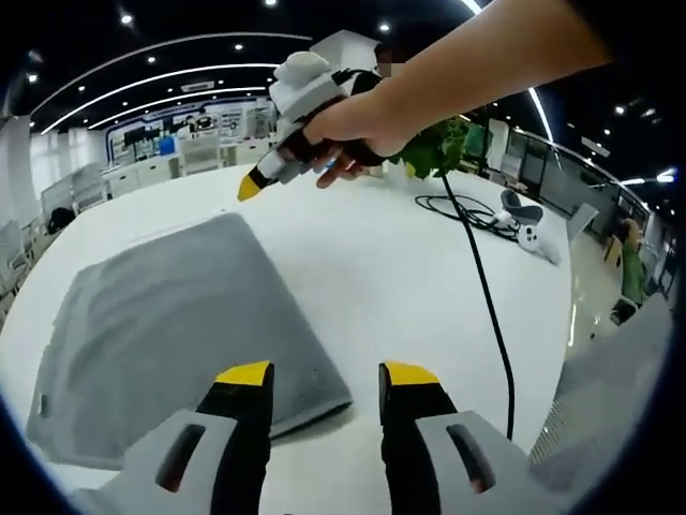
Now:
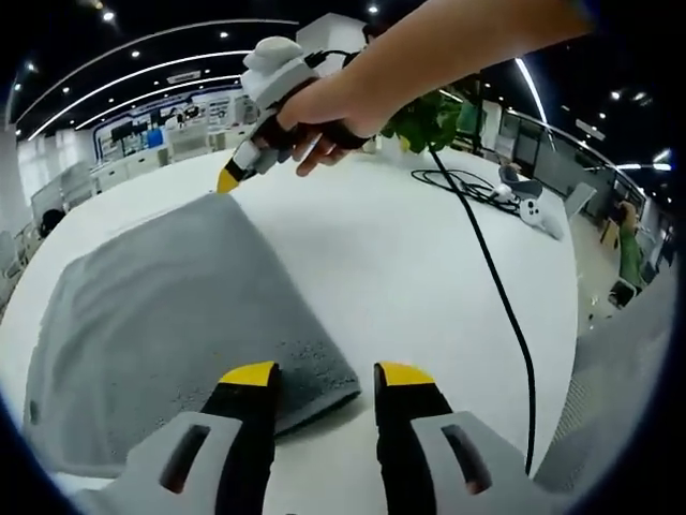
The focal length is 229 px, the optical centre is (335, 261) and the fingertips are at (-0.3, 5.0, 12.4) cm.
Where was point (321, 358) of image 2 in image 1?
[317, 372]
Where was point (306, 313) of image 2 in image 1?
[307, 334]
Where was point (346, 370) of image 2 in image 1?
[340, 384]
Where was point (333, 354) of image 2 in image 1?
[329, 370]
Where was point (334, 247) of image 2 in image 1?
[338, 273]
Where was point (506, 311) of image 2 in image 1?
[495, 336]
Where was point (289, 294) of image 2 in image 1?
[294, 316]
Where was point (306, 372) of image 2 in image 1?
[302, 384]
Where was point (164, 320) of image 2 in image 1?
[178, 334]
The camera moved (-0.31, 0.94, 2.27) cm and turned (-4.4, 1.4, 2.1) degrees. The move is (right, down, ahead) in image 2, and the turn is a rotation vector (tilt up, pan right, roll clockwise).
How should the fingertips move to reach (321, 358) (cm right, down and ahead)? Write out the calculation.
Match in image 1: (317, 372)
Lens distortion: small
With the camera's turn undone = (317, 372) rotated by (4.4, -1.4, -2.1) degrees = (316, 352)
Disparity in y = 352 - 358 = -6 px, too small to triangulate
Estimated depth ≈ 14.1 cm
Right of the camera ≈ -0.9 cm
Down from the camera ≈ 6.4 cm
Offset = (right, down, depth) - fingertips = (-0.9, 6.4, 14.1) - (-0.3, 5.0, 12.4) = (-0.6, 1.4, 1.7) cm
Is that point where the fingertips would close? no
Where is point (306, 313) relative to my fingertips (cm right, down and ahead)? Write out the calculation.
Match in image 1: (307, 334)
Lens distortion: small
With the camera's turn undone = (307, 334) rotated by (4.4, -1.4, -2.1) degrees = (304, 316)
Disparity in y = 316 - 313 = 3 px, too small to triangulate
Estimated depth ≈ 17.7 cm
Right of the camera = (x - centre x) * depth / focal length = (306 - 335) * 17.7 / 229 = -2.2 cm
Down from the camera = (y - centre y) * depth / focal length = (313 - 261) * 17.7 / 229 = 4.0 cm
Offset = (right, down, depth) - fingertips = (-2.2, 4.0, 17.7) - (-0.3, 5.0, 12.4) = (-1.9, -1.0, 5.3) cm
Is that point where the fingertips would close? no
